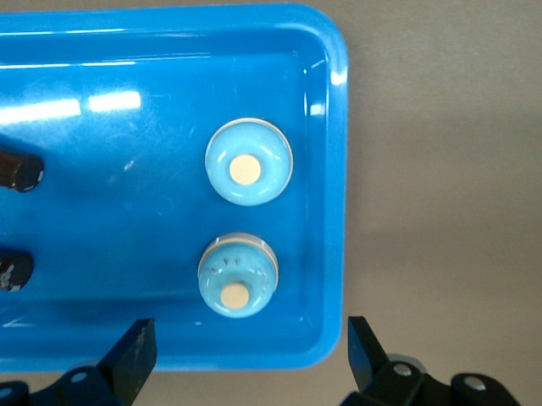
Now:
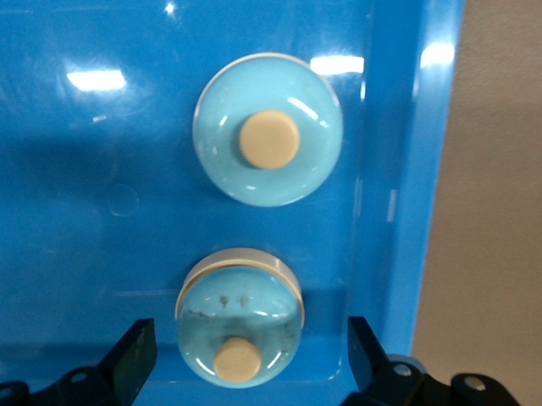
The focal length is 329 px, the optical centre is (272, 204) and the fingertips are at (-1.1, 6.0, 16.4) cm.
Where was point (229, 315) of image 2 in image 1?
[229, 269]
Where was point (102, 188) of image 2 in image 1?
[151, 197]
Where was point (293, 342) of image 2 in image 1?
[270, 286]
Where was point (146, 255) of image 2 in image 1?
[179, 238]
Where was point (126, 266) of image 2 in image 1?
[167, 246]
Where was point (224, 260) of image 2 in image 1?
[226, 240]
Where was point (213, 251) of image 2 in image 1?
[220, 235]
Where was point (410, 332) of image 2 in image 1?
[341, 276]
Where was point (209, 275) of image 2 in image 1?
[218, 248]
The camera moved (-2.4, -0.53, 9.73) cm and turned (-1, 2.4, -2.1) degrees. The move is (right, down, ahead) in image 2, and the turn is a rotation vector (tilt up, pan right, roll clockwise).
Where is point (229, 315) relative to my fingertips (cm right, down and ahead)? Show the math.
In image 1: (229, 269)
Lens distortion: small
Corrected for the turn = (229, 269) rotated by (1, -2.4, 2.1) degrees = (213, 262)
Disparity in y = 262 - 315 = -53 px
Pixels from centre = 262 - 204 = 58 px
Depth = (focal length · move down - pixels from centre · move ahead) / disparity = (329 · (-0.53) - 58 · 9.73) / (-53) = (-174.37 - 564.34) / (-53) = -738.71 / (-53) = 13.9 cm
Right of the camera = (x - centre x) · depth / focal length = (229 - 272) · 13.9 / 329 = -1.8 cm
Down from the camera = (y - centre y) · depth / focal length = (315 - 204) · 13.9 / 329 = 4.7 cm
Offset = (right, down, depth) - fingertips = (-1.8, 4.7, 13.9) - (-1.1, 6.0, 16.4) = (-0.7, -1.3, -2.5) cm
Between the fingers? maybe
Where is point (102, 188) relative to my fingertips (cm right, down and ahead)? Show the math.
In image 1: (151, 197)
Lens distortion: small
Corrected for the turn = (151, 197) rotated by (1, -2.4, 2.1) degrees = (135, 186)
Disparity in x = 135 - 102 = 33 px
Pixels from centre = 135 - 272 = -137 px
Depth = (focal length · move right - pixels from centre · move ahead) / disparity = (329 · (-2.4) - (-137) · 9.73) / 33 = (-789.6 - (-1333.01)) / 33 = 543.41 / 33 = 16.5 cm
Right of the camera = (x - centre x) · depth / focal length = (102 - 272) · 16.5 / 329 = -8.5 cm
Down from the camera = (y - centre y) · depth / focal length = (188 - 204) · 16.5 / 329 = -0.8 cm
Offset = (right, down, depth) - fingertips = (-8.5, -0.8, 16.5) - (-1.1, 6.0, 16.4) = (-7.4, -6.8, 0.1) cm
Between the fingers? no
